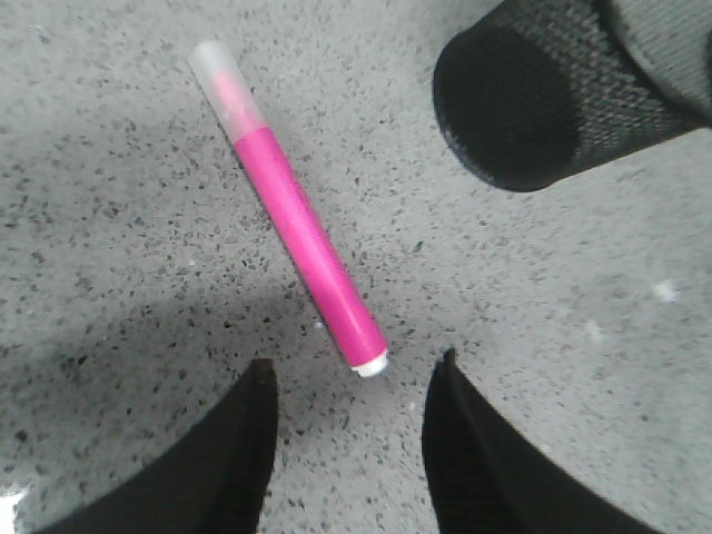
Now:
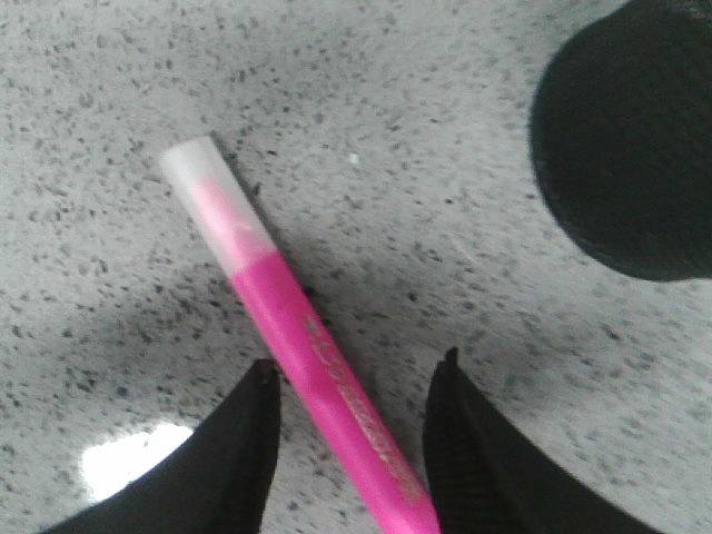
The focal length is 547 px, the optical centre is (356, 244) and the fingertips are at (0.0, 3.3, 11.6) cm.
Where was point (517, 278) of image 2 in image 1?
[424, 178]
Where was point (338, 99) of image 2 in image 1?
[311, 42]
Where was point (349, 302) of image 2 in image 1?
[314, 178]
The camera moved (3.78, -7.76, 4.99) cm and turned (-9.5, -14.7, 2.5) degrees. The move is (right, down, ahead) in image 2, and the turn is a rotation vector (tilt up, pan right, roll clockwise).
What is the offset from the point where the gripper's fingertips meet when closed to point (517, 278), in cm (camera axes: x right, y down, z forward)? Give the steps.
Match in image 1: (424, 178)
Lens distortion: small
Corrected for the turn = (424, 178) rotated by (9.5, 14.7, -2.5) degrees = (575, 68)
Parallax in y = 68 − 278 = -210 px
Pixels from centre = 68 − 244 = -176 px
Depth = (focal length × move down − pixels from centre × move ahead) ÷ parallax = (547 × (-7.76) − (-176) × 4.99) ÷ (-210) = (-4244.72 − (-878.24)) ÷ (-210) = -3366.48 ÷ (-210) = 16.0 cm
Right of the camera = (x − centre x) × depth ÷ focal length = (517 − 356) × 16.0 ÷ 547 = 4.7 cm
Down from the camera = (y − centre y) × depth ÷ focal length = (278 − 244) × 16.0 ÷ 547 = 1.0 cm
Offset = (right, down, depth) − fingertips = (4.7, 1.0, 16.0) − (0.0, 3.3, 11.6) = (4.7, -2.3, 4.4) cm
Would closing now pinch that exact spot? no
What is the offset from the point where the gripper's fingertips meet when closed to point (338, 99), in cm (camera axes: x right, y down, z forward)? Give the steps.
Match in image 1: (311, 42)
Lens distortion: small
Corrected for the turn = (311, 42) rotated by (9.5, 14.7, -2.5) degrees = (443, -73)
Parallax in y = -73 − 99 = -172 px
Pixels from centre = -73 − 244 = -317 px
Depth = (focal length × move down − pixels from centre × move ahead) ÷ parallax = (547 × (-7.76) − (-317) × 4.99) ÷ (-172) = (-4244.72 − (-1581.83)) ÷ (-172) = -2662.89 ÷ (-172) = 15.5 cm
Right of the camera = (x − centre x) × depth ÷ focal length = (338 − 356) × 15.5 ÷ 547 = -0.5 cm
Down from the camera = (y − centre y) × depth ÷ focal length = (99 − 244) × 15.5 ÷ 547 = -4.1 cm
Offset = (right, down, depth) − fingertips = (-0.5, -4.1, 15.5) − (0.0, 3.3, 11.6) = (-0.5, -7.4, 3.9) cm
Would closing now pinch that exact spot? no
